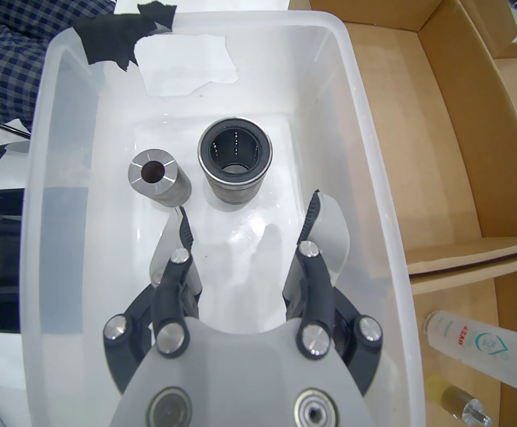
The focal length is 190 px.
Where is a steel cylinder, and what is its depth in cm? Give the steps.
Location: (158, 176)
Edges: (131, 161), (191, 191)
Size in pixels = √((191 − 131)² + (191 − 161)²) = 67 px
Actual size ≈ 5.4 cm
Depth = focal length × actual size ÷ size in pixels = 190 × 5.4 ÷ 67 = 15.3 cm
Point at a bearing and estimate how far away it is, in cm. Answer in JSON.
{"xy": [235, 159], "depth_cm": 17.5}
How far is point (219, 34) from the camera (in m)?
0.126
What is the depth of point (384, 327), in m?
0.103
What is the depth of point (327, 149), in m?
0.150
